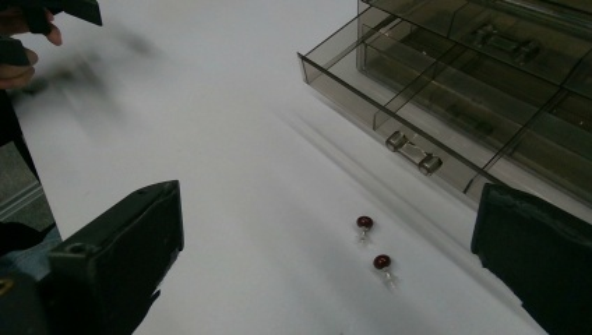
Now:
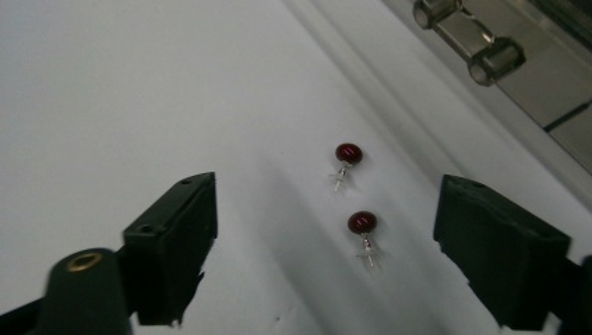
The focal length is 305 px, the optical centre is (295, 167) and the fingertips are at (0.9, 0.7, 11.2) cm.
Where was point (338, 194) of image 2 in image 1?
[362, 247]
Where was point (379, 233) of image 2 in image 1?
[393, 268]
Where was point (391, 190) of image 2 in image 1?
[395, 241]
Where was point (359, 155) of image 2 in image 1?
[371, 223]
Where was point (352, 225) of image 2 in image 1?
[376, 263]
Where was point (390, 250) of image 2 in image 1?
[403, 277]
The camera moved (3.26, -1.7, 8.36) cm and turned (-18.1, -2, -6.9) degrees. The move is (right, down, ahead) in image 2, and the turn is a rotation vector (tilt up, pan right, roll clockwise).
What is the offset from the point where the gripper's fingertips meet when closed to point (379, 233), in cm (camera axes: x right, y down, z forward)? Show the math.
Same point in image 1: (393, 268)
Lens distortion: small
With the camera's turn undone = (393, 268) rotated by (18.1, 2, 6.9) degrees = (392, 180)
Disparity in y = 180 − 233 = -53 px
Pixels from centre = 180 − 167 = 13 px
Depth = (focal length × move down − pixels from centre × move ahead) ÷ disparity = (305 × (-1.7) − 13 × 8.36) ÷ (-53) = (-518.5 − 108.68) ÷ (-53) = -627.18 ÷ (-53) = 11.8 cm
Right of the camera = (x − centre x) × depth ÷ focal length = (379 − 295) × 11.8 ÷ 305 = 3.2 cm
Down from the camera = (y − centre y) × depth ÷ focal length = (233 − 167) × 11.8 ÷ 305 = 2.6 cm
From the fingertips = (right, down, depth) − fingertips = (3.2, 2.6, 11.8) − (0.9, 0.7, 11.2) = (2.3, 1.9, 0.6) cm
Would the fingertips close on that exact spot? no
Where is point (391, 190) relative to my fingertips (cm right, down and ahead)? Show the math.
Same point in image 1: (395, 241)
Lens distortion: small
With the camera's turn undone = (395, 241) rotated by (18.1, 2, 6.9) degrees = (400, 156)
Disparity in y = 156 − 190 = -34 px
Pixels from centre = 156 − 167 = -11 px
Depth = (focal length × move down − pixels from centre × move ahead) ÷ disparity = (305 × (-1.7) − (-11) × 8.36) ÷ (-34) = (-518.5 − (-91.96)) ÷ (-34) = -426.54 ÷ (-34) = 12.5 cm
Right of the camera = (x − centre x) × depth ÷ focal length = (391 − 295) × 12.5 ÷ 305 = 3.9 cm
Down from the camera = (y − centre y) × depth ÷ focal length = (190 − 167) × 12.5 ÷ 305 = 0.9 cm
From the fingertips = (right, down, depth) − fingertips = (3.9, 0.9, 12.5) − (0.9, 0.7, 11.2) = (3.0, 0.2, 1.3) cm
Would the fingertips close on that exact spot? maybe
